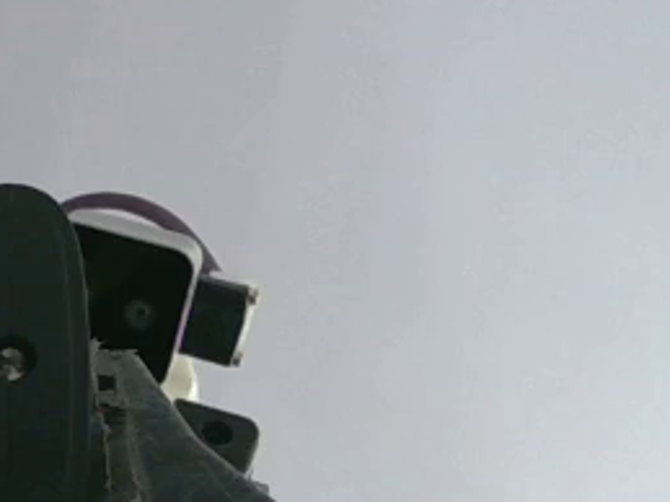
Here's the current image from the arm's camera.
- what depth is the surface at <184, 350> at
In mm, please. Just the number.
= 318
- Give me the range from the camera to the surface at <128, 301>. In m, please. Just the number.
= 0.306
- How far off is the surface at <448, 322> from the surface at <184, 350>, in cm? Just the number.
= 67.2
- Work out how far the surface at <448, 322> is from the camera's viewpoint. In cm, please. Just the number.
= 97.7
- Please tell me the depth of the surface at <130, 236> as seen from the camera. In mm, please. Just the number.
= 306
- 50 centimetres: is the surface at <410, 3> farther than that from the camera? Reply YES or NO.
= YES
